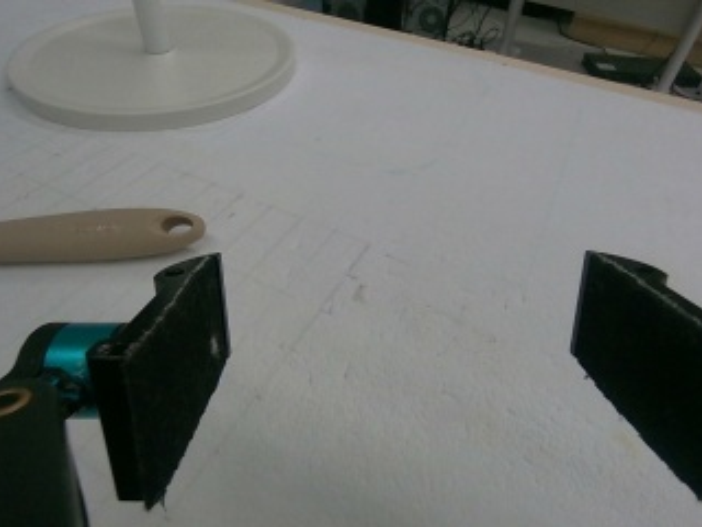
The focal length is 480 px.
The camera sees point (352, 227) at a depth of 24.4 cm.
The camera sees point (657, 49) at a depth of 201.8 cm.
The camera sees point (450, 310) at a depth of 20.7 cm.
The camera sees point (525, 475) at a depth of 15.8 cm.
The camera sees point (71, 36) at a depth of 37.8 cm.
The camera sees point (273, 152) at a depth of 29.1 cm.
